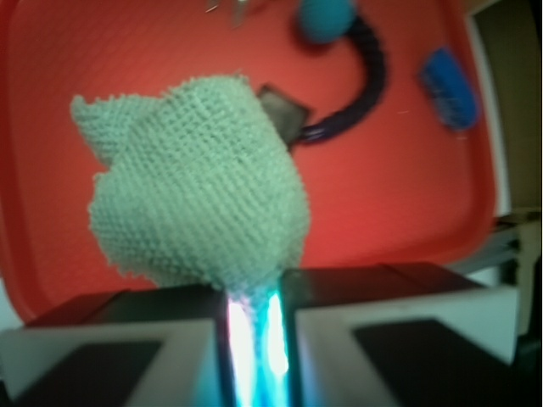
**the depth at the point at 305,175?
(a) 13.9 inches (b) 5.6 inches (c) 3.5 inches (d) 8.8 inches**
d

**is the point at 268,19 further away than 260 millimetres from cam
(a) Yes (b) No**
b

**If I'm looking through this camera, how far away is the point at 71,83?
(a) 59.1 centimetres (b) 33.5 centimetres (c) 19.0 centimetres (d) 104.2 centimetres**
c

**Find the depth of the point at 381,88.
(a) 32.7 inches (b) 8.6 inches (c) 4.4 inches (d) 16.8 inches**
b

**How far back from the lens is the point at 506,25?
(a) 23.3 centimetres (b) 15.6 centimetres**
a

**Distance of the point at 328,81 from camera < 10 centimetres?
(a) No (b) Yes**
a

